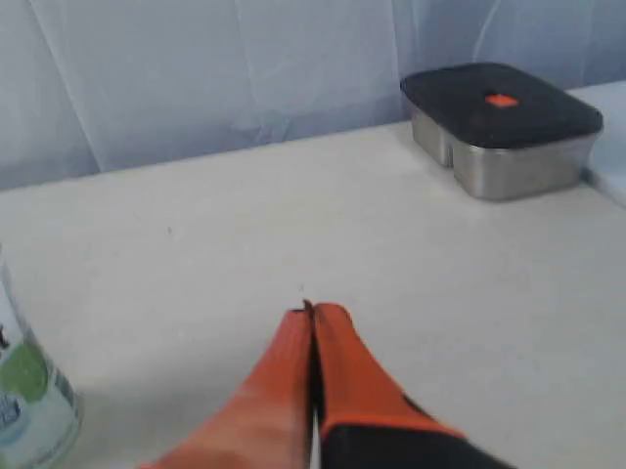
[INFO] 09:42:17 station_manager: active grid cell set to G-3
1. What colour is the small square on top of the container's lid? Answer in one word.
Orange
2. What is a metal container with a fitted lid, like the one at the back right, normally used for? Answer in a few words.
Storing or carrying food
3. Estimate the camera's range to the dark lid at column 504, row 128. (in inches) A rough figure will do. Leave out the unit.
19
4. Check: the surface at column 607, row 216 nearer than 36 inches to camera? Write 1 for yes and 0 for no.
1
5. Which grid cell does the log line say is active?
The active grid cell is G-3.
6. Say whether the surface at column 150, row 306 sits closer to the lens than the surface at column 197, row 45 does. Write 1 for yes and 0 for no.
1
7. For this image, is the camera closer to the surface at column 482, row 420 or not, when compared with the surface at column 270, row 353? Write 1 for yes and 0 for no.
0
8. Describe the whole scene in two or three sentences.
A pale, mostly empty table stands in front of a bluish-grey, sheet-like backdrop. A silver container with a black lid sits at the back right, and part of a clear, cup-like object with green markings shows at the left edge. The orange and black gripper reaches in from the bottom of the view.
